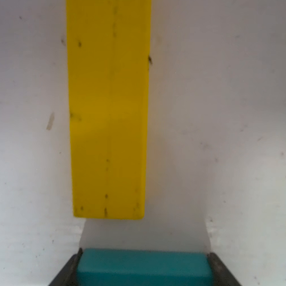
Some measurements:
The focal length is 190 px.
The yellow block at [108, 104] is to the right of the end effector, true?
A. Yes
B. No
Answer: B
